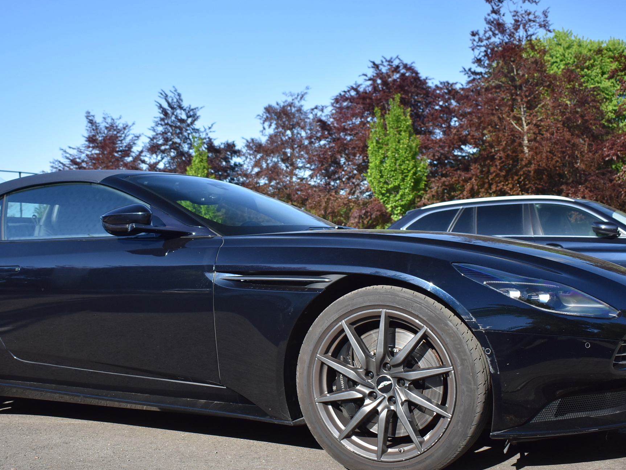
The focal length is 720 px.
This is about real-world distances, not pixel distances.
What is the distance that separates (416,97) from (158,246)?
994 inches

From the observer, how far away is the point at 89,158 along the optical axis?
107ft

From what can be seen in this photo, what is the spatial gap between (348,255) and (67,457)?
5.24ft

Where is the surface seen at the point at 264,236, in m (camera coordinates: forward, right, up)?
(3.36, -0.23, -0.01)

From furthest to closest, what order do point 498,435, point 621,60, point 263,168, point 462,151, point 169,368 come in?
point 263,168
point 462,151
point 621,60
point 169,368
point 498,435

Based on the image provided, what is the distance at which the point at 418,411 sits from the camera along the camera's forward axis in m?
2.88

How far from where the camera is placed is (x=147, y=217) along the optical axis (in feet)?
10.8

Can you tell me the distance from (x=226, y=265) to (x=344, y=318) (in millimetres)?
596

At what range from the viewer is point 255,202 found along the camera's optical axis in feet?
13.6

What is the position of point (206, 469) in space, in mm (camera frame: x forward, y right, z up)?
(3075, -456, -1003)

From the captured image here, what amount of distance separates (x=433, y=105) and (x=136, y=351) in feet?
84.0

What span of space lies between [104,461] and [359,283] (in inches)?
55.0

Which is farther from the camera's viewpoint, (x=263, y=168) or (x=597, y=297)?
(x=263, y=168)

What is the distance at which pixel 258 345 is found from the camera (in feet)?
10.1

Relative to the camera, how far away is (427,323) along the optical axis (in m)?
2.83

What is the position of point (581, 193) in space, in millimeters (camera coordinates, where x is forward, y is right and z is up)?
(19994, 7218, 1114)

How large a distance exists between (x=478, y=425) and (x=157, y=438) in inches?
64.5

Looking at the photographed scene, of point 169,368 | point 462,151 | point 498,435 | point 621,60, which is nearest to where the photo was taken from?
point 498,435

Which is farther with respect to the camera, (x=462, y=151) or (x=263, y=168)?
(x=263, y=168)

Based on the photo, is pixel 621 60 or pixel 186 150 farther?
pixel 186 150

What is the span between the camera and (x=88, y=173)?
3897 millimetres

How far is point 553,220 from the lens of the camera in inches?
330

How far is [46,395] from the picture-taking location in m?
3.63
